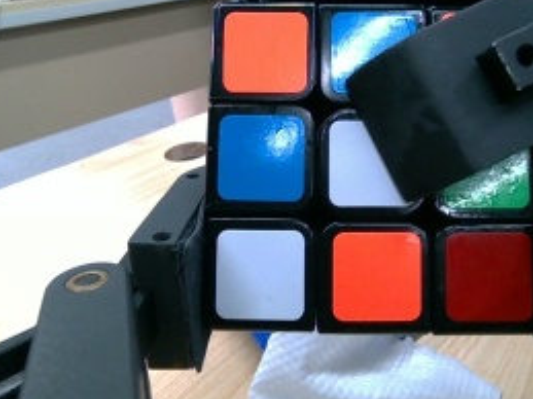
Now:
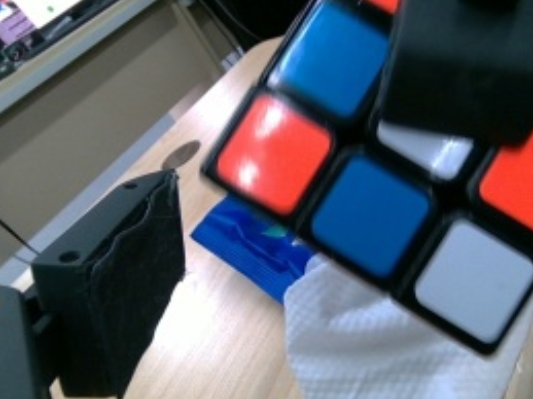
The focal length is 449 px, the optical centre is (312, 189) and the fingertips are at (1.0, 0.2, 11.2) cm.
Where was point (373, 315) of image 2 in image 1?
[346, 386]
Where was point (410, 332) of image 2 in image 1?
out of view
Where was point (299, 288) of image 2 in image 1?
[291, 335]
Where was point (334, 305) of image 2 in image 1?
[315, 362]
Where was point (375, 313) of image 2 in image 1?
[348, 384]
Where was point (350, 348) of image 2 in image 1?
out of view
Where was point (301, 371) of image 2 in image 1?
out of view
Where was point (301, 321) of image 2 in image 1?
[280, 365]
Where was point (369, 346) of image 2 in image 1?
out of view
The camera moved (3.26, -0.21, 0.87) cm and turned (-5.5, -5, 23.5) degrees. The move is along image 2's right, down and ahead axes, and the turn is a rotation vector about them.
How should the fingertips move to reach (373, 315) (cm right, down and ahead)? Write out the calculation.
In image 1: (346, 386)
Lens distortion: small
With the camera's turn undone = (346, 386) rotated by (5.5, 5, -23.5) degrees = (449, 304)
Parallax in x = 449 - 373 = 76 px
Pixels from centre = 449 - 312 = 137 px
Depth = (focal length * move right - pixels from centre * move ahead) / parallax = (449 * 3.26 - 137 * 0.87) / 76 = (1463.74 - 119.19) / 76 = 1344.55 / 76 = 17.7 cm
Right of the camera = (x - centre x) * depth / focal length = (373 - 312) * 17.7 / 449 = 2.4 cm
Down from the camera = (y - centre y) * depth / focal length = (315 - 189) * 17.7 / 449 = 5.0 cm
Offset = (right, down, depth) - fingertips = (2.4, 5.0, 17.7) - (1.0, 0.2, 11.2) = (1.4, 4.8, 6.5) cm
Between the fingers? no
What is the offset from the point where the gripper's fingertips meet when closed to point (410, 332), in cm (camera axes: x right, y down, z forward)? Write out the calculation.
In image 1: out of view, so can't triangulate
Depth ~ 17.6 cm
Right of the camera = (x - centre x) * depth / focal length = (410 - 312) * 17.6 / 449 = 3.8 cm
Down from the camera = (y - centre y) * depth / focal length = (332 - 189) * 17.6 / 449 = 5.6 cm
Offset = (right, down, depth) - fingertips = (3.8, 5.6, 17.6) - (1.0, 0.2, 11.2) = (2.8, 5.4, 6.4) cm
Between the fingers? no
